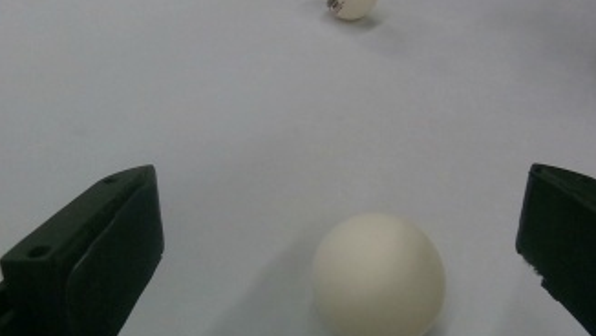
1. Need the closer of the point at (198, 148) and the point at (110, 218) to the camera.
The point at (110, 218).
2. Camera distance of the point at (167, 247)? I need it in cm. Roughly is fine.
Approx. 15 cm.
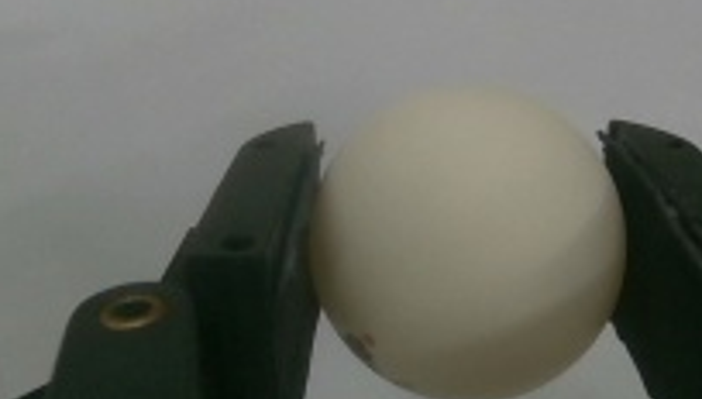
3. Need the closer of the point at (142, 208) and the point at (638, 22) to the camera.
The point at (142, 208).
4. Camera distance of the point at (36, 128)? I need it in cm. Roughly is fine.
Approx. 21 cm.
